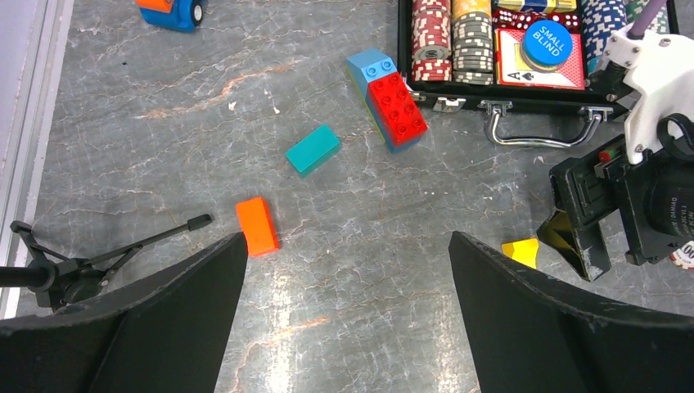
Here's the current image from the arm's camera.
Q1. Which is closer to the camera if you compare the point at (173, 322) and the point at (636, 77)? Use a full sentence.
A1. When the point at (173, 322) and the point at (636, 77) are compared by distance to the camera, the closer is the point at (173, 322).

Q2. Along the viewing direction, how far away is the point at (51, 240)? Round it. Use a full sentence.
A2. Looking through the camera, the point at (51, 240) is about 34 centimeters away.

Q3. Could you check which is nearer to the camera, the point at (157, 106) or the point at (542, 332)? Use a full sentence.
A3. Out of the point at (157, 106) and the point at (542, 332), closest to the camera is the point at (542, 332).

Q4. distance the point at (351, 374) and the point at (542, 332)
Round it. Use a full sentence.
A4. The actual distance between the point at (351, 374) and the point at (542, 332) is close to 29 centimeters.

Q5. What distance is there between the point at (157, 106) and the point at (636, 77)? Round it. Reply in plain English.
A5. Straight-line distance, the point at (157, 106) to the point at (636, 77): 41 centimeters.

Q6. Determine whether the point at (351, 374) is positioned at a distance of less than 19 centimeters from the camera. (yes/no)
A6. No

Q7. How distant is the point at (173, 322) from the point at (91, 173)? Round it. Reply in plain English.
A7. Straight-line distance, the point at (91, 173) to the point at (173, 322): 35 centimeters.

